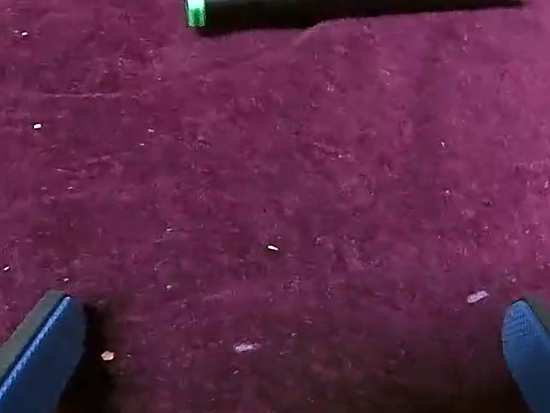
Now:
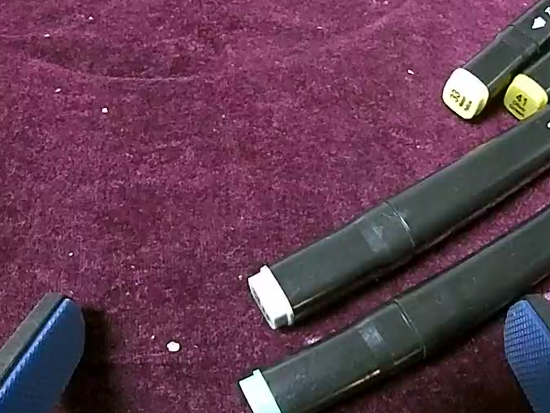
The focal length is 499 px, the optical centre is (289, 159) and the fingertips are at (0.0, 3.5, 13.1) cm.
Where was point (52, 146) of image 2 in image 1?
out of view
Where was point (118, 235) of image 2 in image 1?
[51, 249]
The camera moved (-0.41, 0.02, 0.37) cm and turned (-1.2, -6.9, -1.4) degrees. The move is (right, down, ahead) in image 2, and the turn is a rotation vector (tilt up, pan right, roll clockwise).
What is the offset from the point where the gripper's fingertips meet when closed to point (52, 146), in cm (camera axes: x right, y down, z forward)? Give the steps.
Match in image 1: out of view, so can't triangulate
Depth ≈ 13.9 cm
Right of the camera ≈ -7.2 cm
Down from the camera ≈ -0.4 cm
Offset = (right, down, depth) − fingertips = (-7.2, -0.4, 13.9) − (0.0, 3.5, 13.1) = (-7.2, -3.9, 0.8) cm
Is that point where the fingertips would close? no
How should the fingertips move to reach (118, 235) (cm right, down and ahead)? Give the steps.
Match in image 1: (51, 249)
Lens distortion: too large to triangulate
Depth ≈ 12.3 cm
Right of the camera ≈ -4.4 cm
Down from the camera ≈ 2.0 cm
Offset = (right, down, depth) − fingertips = (-4.4, 2.0, 12.3) − (0.0, 3.5, 13.1) = (-4.4, -1.5, -0.8) cm
Is that point where the fingertips would close? maybe
